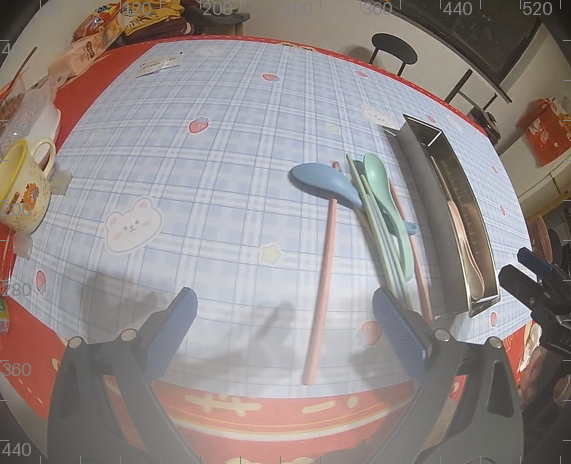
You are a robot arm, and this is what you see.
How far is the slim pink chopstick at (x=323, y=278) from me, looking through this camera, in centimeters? 18.6
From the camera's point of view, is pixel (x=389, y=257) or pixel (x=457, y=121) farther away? pixel (x=457, y=121)
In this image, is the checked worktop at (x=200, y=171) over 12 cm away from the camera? yes
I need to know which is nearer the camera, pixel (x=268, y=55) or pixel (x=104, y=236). pixel (x=104, y=236)
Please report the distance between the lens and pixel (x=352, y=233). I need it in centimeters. 21.0
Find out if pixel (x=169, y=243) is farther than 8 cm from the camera yes
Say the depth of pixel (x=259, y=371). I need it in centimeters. 14.8
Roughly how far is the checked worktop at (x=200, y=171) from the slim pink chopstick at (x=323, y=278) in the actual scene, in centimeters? 15.8
